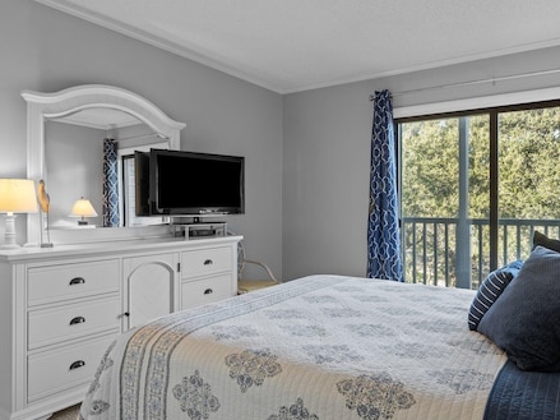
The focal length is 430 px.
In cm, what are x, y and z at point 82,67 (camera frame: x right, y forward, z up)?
(-134, 312, 98)

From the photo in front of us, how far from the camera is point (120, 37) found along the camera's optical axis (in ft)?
10.9

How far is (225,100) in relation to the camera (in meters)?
4.14

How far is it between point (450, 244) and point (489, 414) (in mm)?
3171

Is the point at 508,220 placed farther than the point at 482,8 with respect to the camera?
Yes

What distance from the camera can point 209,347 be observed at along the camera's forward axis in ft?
4.91

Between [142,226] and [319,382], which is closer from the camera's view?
[319,382]

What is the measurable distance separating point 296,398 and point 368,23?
2.64 m

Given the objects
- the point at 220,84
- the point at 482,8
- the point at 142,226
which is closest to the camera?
the point at 482,8

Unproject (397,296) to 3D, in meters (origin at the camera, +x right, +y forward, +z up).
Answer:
(0.61, 2.15, -0.45)

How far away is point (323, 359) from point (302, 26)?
252 centimetres

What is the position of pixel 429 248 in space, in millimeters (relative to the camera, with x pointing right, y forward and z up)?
(1488, 4109, -380)

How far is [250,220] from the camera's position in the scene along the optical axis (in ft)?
14.6

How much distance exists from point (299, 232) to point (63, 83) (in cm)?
259

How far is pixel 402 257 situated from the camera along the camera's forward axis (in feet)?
13.4

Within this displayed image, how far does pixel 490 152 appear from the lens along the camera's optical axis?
362cm

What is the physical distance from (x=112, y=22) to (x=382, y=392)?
313 centimetres

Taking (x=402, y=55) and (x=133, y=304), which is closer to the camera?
(x=133, y=304)

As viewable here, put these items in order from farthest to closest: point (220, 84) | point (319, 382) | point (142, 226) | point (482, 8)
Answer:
point (220, 84), point (142, 226), point (482, 8), point (319, 382)

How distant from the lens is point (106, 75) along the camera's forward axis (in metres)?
3.25

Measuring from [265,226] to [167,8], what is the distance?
2.34 m

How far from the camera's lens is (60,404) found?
247 centimetres

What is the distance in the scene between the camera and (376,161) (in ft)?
13.2
